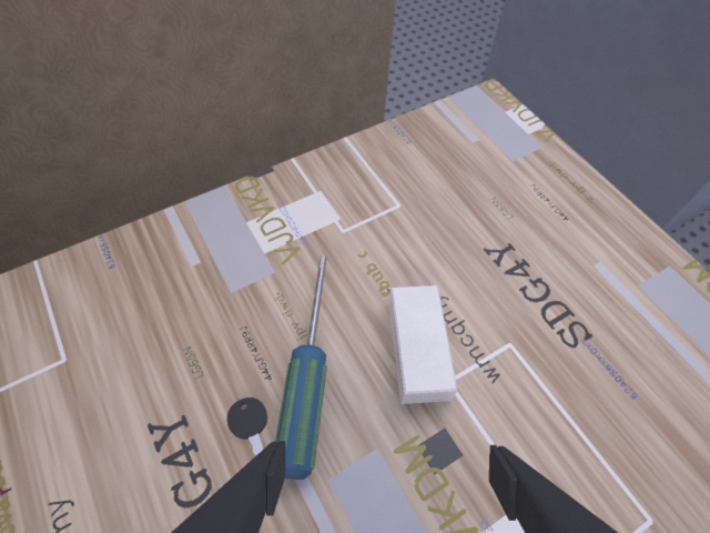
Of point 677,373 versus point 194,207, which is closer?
point 677,373

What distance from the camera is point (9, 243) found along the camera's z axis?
52.8 cm

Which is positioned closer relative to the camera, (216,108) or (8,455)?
(8,455)

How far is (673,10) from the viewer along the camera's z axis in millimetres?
1098

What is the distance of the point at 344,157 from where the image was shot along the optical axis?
0.392 m

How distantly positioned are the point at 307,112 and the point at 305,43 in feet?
0.309

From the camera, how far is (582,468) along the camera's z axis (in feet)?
0.892

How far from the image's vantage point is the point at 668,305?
0.328 metres

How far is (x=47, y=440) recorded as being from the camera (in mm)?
272

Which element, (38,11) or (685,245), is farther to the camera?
(685,245)

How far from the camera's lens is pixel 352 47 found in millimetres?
568

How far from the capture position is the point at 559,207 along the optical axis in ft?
1.215

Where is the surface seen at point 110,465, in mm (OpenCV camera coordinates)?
(-135, 110, 266)

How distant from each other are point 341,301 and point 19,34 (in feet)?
1.109

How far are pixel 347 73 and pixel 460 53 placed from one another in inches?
59.51

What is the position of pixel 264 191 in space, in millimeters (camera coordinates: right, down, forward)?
(-69, -57, 370)

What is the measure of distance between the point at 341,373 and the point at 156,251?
15.7 cm

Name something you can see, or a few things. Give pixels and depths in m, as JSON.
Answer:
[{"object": "screwdriver", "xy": [304, 398], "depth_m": 0.266}, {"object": "key", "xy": [247, 421], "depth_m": 0.277}, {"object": "block", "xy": [421, 345], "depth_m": 0.284}]
